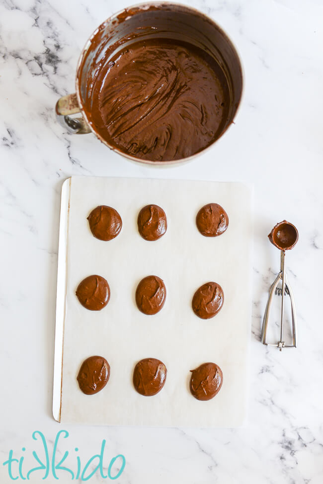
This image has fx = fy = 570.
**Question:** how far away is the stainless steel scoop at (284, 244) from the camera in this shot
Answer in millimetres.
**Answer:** 816 millimeters

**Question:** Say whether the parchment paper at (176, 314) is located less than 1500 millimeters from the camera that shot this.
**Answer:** yes

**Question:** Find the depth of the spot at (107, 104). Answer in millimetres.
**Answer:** 735 millimeters

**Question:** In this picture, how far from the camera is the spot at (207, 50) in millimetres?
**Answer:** 731 millimeters

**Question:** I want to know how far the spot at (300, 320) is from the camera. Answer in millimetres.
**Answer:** 838 millimeters

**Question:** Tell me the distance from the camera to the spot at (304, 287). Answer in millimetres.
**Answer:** 838 millimeters

